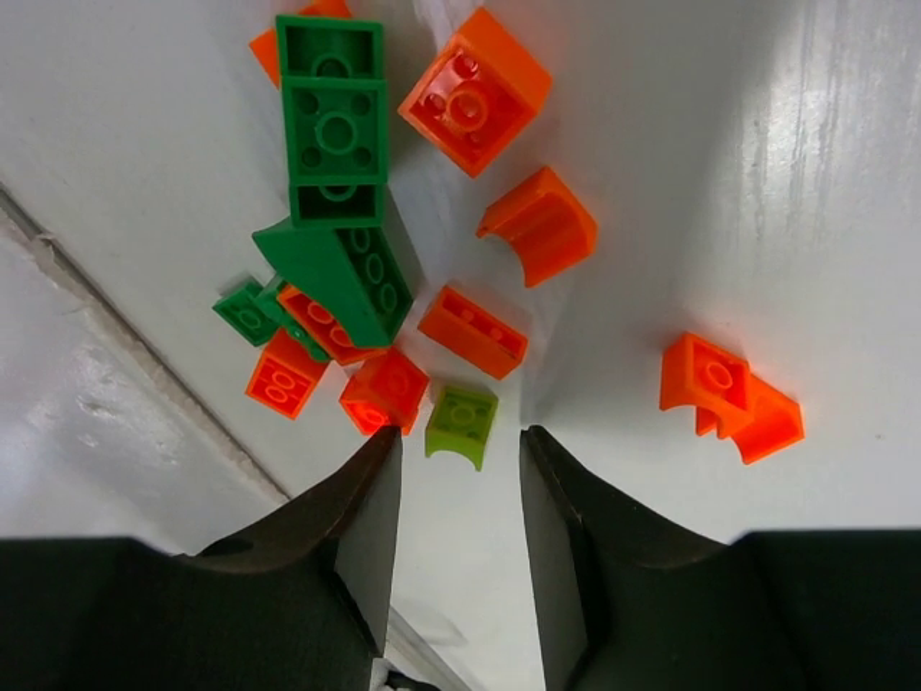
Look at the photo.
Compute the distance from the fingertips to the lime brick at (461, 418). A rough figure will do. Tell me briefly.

Approximately 4 mm.

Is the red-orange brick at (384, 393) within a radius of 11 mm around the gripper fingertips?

nope

